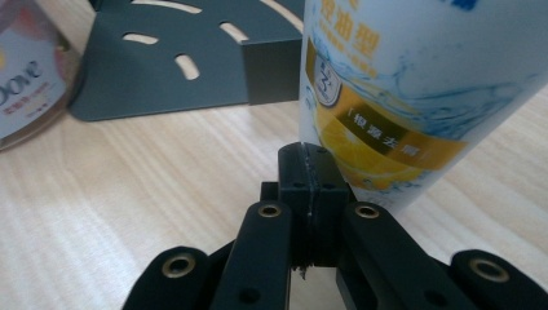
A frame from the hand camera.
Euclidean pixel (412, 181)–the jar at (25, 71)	16.9 centimeters.
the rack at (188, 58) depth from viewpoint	17.3 centimeters.
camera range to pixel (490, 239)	11.5 centimeters.
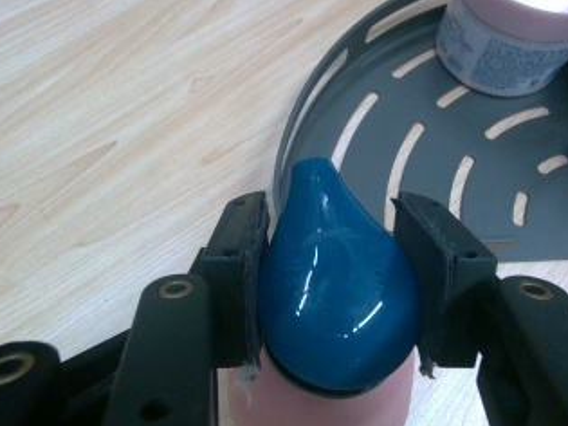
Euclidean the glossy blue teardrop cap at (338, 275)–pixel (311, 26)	28.0 centimeters.
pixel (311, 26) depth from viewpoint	31.4 centimeters.
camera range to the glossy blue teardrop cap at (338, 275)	8.8 centimeters.
